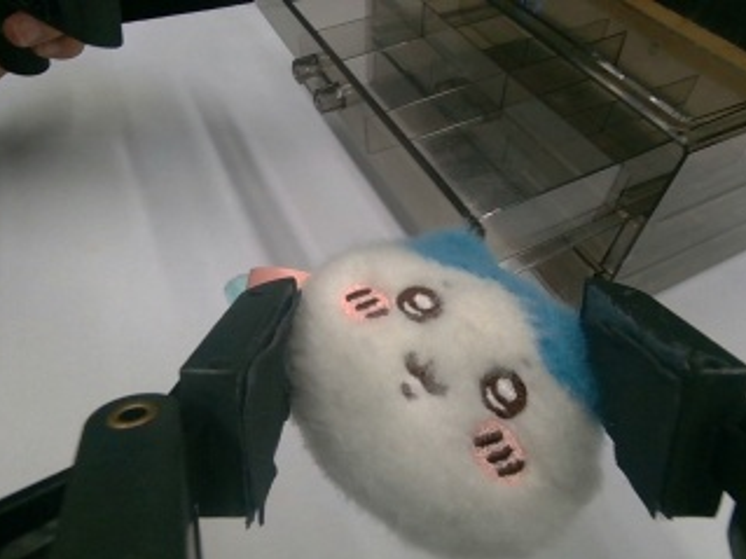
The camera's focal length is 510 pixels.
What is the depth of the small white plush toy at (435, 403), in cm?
8.9
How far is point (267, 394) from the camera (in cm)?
7.5
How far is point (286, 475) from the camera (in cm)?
19.3
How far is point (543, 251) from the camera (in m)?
0.176
